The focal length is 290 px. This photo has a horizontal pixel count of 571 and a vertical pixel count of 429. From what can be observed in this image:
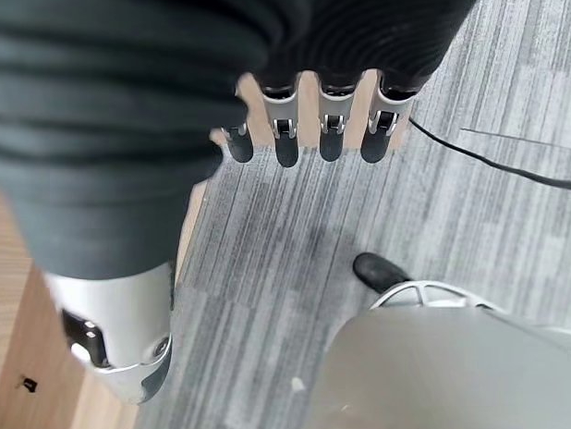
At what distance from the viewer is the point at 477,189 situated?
0.61 m

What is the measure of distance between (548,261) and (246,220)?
603mm

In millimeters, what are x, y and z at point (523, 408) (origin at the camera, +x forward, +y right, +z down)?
(144, 117, 95)

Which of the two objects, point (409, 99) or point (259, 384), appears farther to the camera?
point (259, 384)

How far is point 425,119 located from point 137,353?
0.71m

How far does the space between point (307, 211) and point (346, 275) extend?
0.16 metres

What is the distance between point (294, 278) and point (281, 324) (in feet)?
0.34

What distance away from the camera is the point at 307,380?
0.60m

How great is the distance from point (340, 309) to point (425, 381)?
445 millimetres

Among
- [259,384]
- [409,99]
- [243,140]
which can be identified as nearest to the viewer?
[409,99]

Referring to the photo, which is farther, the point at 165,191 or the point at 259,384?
the point at 259,384

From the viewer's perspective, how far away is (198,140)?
5.9 centimetres

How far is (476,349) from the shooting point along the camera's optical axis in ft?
0.68

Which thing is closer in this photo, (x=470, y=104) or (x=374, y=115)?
(x=374, y=115)

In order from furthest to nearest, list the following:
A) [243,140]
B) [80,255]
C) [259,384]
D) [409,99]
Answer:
1. [259,384]
2. [243,140]
3. [409,99]
4. [80,255]

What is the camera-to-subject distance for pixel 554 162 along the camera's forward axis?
597mm

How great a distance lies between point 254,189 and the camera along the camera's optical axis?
2.247ft

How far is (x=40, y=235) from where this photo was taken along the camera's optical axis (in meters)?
0.05

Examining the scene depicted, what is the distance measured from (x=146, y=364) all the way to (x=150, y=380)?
0.043ft

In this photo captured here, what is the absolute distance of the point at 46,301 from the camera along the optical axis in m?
0.68

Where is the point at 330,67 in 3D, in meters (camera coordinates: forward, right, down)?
(0.085, 0.012, -0.041)

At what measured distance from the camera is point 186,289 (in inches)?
26.59

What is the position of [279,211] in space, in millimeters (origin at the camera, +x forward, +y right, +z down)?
(666, -15, -7)
